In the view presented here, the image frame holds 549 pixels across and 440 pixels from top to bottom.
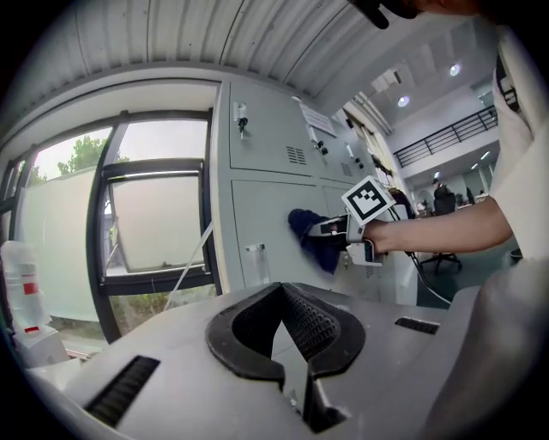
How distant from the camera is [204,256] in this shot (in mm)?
776

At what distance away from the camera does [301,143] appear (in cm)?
42.0

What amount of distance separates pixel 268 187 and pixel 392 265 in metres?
0.864

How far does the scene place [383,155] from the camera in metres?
4.059

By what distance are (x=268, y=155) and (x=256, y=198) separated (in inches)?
5.48

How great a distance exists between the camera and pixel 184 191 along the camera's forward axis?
88.2cm

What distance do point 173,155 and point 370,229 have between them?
1363mm

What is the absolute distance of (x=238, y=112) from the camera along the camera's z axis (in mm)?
325

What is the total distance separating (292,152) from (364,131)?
568.2 centimetres

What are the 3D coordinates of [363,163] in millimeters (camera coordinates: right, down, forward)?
(525, -338, 669)

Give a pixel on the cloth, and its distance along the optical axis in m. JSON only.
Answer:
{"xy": [322, 252], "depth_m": 0.290}

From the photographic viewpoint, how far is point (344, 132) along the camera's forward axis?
0.653 m

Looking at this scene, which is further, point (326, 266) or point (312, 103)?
point (312, 103)

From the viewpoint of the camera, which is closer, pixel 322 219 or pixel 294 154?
pixel 322 219

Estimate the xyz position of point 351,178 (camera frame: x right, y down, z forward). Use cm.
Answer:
(34.3, -18.9, 53.7)

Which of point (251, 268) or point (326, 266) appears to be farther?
point (326, 266)

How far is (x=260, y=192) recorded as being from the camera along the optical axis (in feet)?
0.991

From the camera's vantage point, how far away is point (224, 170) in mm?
271
